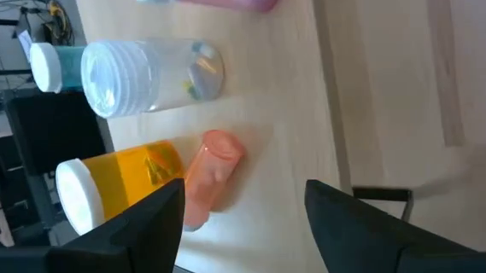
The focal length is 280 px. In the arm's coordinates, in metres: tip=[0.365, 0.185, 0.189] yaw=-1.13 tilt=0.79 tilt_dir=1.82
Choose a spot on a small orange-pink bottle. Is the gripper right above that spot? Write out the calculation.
Small orange-pink bottle: at (211, 178)
Going straight down, the gripper lands at: (289, 172)
Offset right in the picture: about -0.038 m
Offset up in the picture: about -0.008 m
Picture right, in the arm's axes = (cos(yaw), sin(yaw)) = (cos(-1.13), sin(-1.13)) = (0.427, -0.904)
Picture up, in the arm's axes = (-sin(yaw), cos(yaw)) = (0.904, 0.427)
Move = offset right * picture right + offset up * picture up = -0.038 * (0.427, -0.904) + (-0.008) * (0.904, 0.427) = (-0.023, 0.031) m
New position = tip + move = (0.365, 0.185) + (-0.023, 0.031) = (0.342, 0.216) m
Length of the move = sqrt((-0.023)^2 + 0.031^2) = 0.039 m
Lined up (within 0.02 m)? 0.039 >= 0.02, so no
